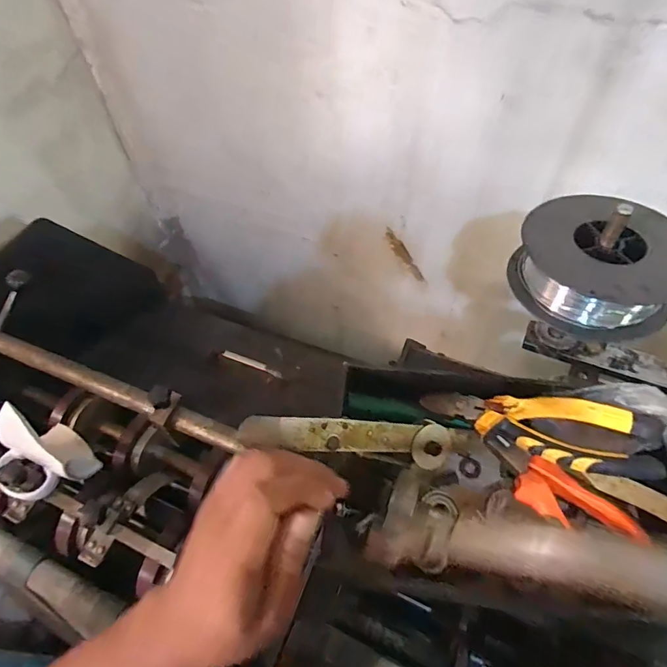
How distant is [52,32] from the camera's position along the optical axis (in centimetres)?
71.4

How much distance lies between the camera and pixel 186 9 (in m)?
0.677

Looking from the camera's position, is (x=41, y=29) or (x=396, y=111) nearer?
(x=396, y=111)

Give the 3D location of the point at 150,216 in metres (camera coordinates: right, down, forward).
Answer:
(-0.430, -0.273, 1.034)

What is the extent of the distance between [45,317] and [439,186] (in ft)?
2.084

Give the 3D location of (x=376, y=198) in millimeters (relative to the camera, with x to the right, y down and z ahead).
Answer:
(72, -234, 788)

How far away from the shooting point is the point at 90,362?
756 mm

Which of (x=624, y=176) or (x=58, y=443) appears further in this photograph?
(x=624, y=176)

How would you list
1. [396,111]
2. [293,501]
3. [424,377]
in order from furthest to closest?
[396,111] → [424,377] → [293,501]

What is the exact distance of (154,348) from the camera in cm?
87.0

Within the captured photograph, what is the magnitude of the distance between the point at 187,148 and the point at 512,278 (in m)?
0.719

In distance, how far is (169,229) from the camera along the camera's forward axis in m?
1.083

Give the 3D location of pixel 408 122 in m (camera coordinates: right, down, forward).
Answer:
(0.104, -0.298, 0.643)

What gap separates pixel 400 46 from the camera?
56.8 cm

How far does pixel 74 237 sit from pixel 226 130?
340mm

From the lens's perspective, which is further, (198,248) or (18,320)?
(198,248)

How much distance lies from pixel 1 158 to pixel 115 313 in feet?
1.091

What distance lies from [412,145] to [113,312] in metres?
0.576

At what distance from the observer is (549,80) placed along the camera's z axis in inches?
21.24

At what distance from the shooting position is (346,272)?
1006 millimetres

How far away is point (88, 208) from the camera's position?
3.050ft

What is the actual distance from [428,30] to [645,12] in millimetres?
216

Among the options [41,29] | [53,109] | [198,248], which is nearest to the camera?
[41,29]
